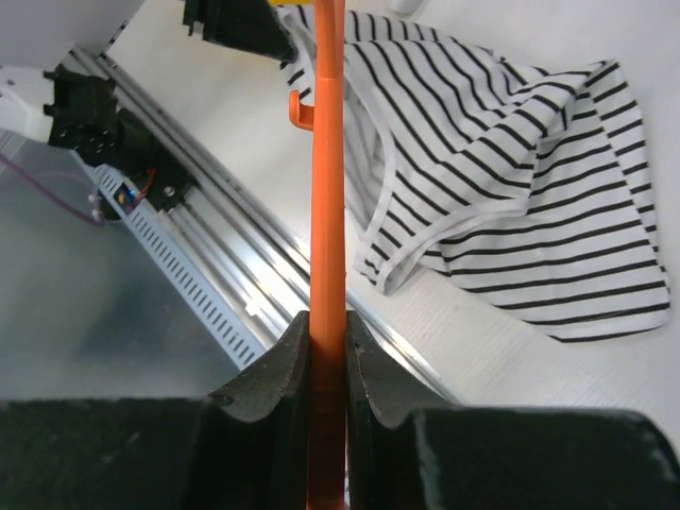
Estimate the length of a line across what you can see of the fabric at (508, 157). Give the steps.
Real size ≈ 24.0 cm
Edges: (482, 298), (526, 66)
Size in the image = sqrt((526 - 482)^2 + (298 - 66)^2) = 236 px
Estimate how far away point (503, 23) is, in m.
0.449
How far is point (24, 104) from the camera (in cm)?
43.1
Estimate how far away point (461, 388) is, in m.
0.398
